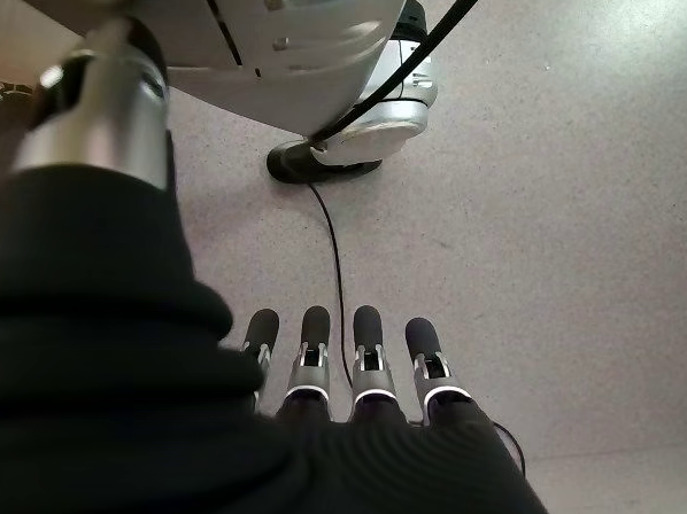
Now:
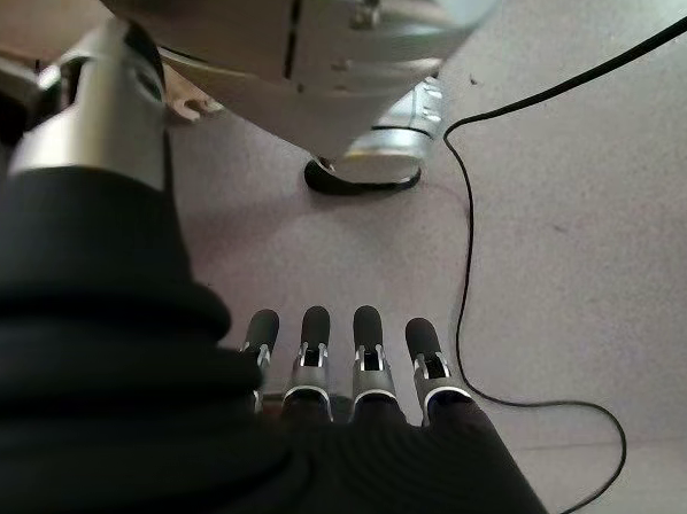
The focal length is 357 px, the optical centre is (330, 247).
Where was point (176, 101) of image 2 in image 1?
hidden
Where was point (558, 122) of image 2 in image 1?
[442, 143]
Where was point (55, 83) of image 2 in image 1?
on the gripper
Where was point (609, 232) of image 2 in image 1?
[493, 249]
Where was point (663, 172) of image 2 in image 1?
[539, 194]
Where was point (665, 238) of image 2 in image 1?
[545, 256]
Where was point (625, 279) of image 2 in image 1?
[511, 295]
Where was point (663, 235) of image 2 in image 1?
[543, 254]
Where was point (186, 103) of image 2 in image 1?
hidden
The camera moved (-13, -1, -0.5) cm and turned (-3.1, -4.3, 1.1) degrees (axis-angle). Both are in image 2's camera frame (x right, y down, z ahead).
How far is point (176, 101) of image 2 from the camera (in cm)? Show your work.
Match in image 1: hidden, so can't triangulate
Estimated depth ≈ 57.2 cm
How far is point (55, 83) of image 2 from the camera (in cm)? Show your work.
Match in image 1: it moves with the camera, so can't triangulate
Estimated depth ≈ 6.1 cm
